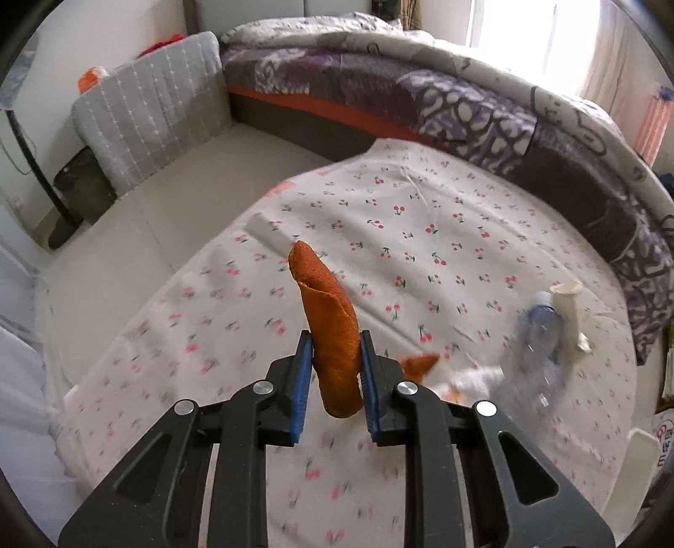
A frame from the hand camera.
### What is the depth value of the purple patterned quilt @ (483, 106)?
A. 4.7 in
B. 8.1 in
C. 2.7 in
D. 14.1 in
D

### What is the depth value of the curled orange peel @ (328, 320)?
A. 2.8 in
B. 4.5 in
B

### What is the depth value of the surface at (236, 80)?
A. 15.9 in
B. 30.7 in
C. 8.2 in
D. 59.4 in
B

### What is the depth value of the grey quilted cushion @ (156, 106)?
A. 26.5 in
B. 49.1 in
A

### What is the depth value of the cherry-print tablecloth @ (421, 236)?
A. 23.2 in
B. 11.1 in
B

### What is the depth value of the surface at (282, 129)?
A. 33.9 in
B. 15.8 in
A

